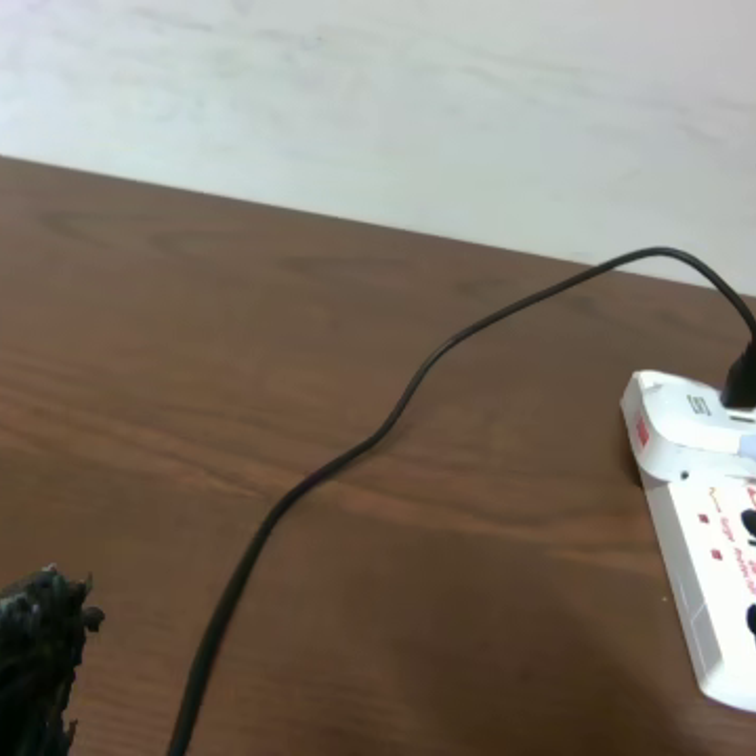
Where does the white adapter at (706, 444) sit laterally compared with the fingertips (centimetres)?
About 14.6 cm to the right, I think.

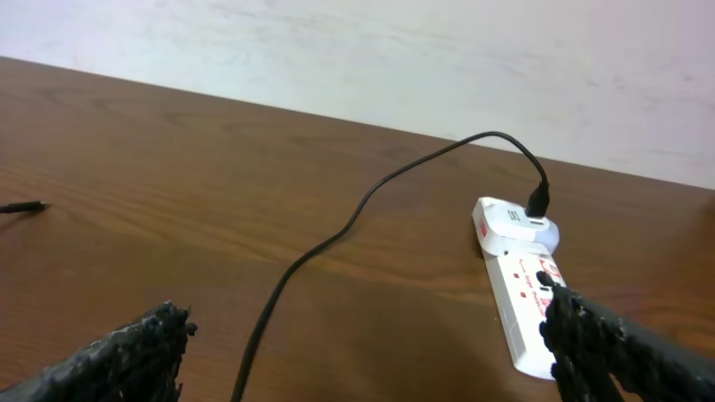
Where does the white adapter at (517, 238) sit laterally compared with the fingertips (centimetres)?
About 14.6 cm to the right, I think.

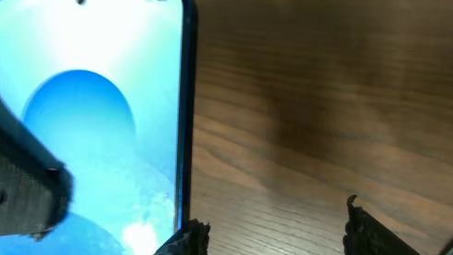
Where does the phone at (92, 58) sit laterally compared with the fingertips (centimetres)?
About 5.8 cm to the left, I think.

